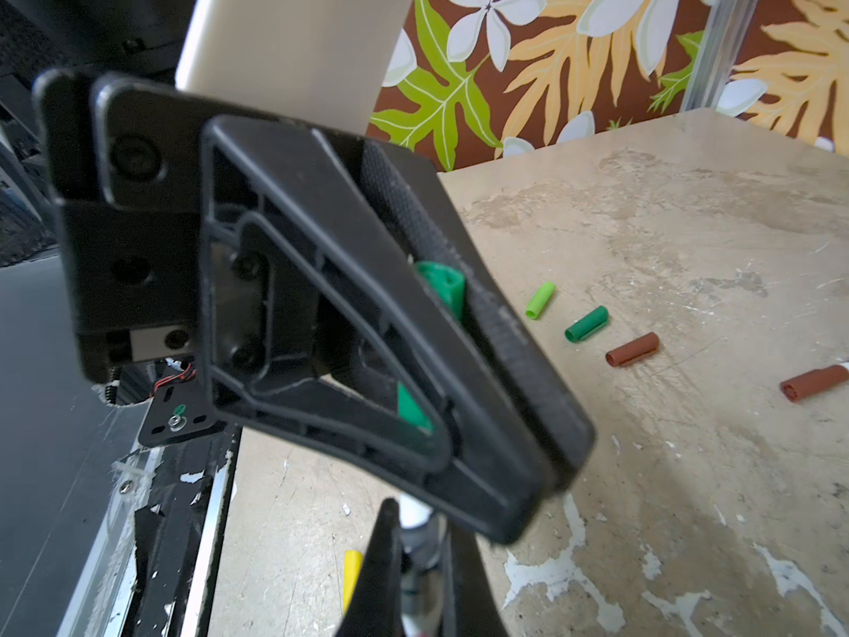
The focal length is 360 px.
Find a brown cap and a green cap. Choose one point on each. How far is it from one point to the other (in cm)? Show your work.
Brown cap: at (643, 346), depth: about 27.8 cm
Green cap: at (597, 317), depth: about 30.3 cm
Difference in the image plane: about 3.0 cm
Depth difference = 30.3 - 27.8 = 2.5 cm
Distance = sqrt(difference in the image plane^2 + depth difference^2) = sqrt(3.0^2 + 2.5^2) = 3.9 cm
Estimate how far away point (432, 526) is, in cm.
7.7
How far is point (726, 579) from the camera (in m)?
0.185
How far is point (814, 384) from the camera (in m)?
0.236
